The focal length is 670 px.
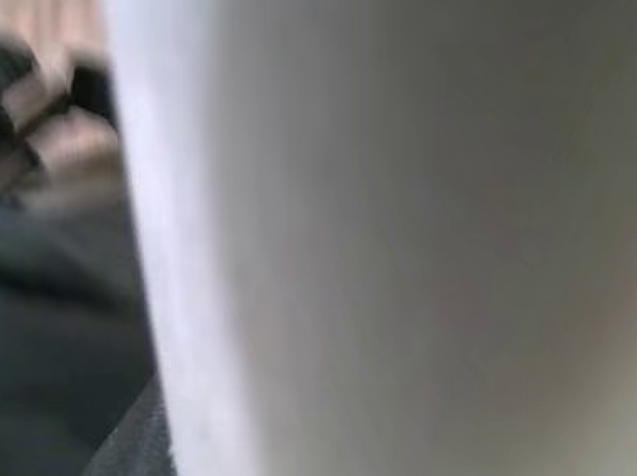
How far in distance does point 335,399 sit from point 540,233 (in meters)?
0.020

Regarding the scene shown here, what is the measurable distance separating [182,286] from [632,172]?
1.36 inches

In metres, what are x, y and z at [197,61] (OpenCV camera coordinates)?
(-0.008, -0.012, 0.047)

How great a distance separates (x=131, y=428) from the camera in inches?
2.93

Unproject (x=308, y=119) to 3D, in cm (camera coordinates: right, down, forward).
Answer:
(-0.1, -0.8, 4.5)

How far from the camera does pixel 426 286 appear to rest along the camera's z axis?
0.152ft

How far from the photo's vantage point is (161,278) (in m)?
0.057

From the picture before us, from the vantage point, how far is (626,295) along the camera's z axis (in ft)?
0.151

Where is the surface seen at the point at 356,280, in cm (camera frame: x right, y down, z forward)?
(0.3, 0.3, 4.7)

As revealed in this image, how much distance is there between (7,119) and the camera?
0.649 feet

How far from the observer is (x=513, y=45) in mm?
41

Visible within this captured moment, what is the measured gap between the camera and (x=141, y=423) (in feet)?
0.243

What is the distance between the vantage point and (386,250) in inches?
1.81

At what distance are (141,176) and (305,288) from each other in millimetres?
17

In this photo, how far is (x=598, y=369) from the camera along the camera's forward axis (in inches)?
1.89

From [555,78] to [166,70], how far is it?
0.088 ft
